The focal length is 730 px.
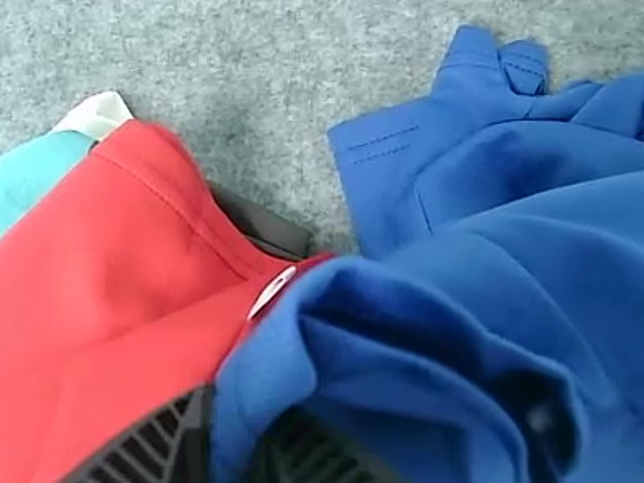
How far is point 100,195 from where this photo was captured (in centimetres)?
23.6

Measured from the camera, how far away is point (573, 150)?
0.242 metres

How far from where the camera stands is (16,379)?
0.685 feet

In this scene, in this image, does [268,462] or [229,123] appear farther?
[229,123]

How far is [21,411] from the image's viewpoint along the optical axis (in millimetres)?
188

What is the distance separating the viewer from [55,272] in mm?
227

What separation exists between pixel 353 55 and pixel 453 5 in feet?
0.145

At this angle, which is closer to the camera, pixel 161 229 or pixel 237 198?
pixel 161 229

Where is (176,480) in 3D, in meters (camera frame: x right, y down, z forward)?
(-0.022, 0.036, 0.107)

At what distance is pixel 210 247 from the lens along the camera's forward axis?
254mm

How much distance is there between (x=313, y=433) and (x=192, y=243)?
0.144 meters

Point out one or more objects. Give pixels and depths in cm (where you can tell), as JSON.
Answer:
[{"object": "red shirt", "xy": [36, 361], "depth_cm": 21.5}, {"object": "blue shirt", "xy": [535, 297]}]

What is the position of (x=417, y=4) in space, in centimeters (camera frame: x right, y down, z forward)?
(3.9, -9.7, 30.9)

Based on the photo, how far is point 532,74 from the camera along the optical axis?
0.292m

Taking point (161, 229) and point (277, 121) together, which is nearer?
point (161, 229)

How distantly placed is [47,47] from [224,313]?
19.3 centimetres

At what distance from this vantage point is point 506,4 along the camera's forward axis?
11.95 inches

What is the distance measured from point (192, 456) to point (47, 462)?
0.239ft
